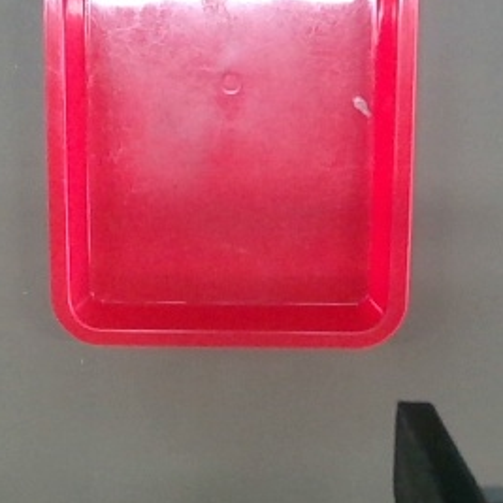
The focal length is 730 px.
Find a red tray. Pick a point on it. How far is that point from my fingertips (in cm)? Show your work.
Where the fingertips would meet: at (188, 417), depth ≈ 16.4 cm
Red tray: at (228, 27), depth ≈ 54.5 cm
Ahead = object depth - fingertip depth = 54.5 - 16.4 = 38.1 cm
Right of the fingertips ≈ 0.5 cm
Down from the fingertips ≈ -15.3 cm
Distance = √(ahead² + right² + down²) = √(38.1² + 0.5² + (-15.3)²) = 41.1 cm
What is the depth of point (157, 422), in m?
0.58
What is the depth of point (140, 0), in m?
0.54
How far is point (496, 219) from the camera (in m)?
0.56
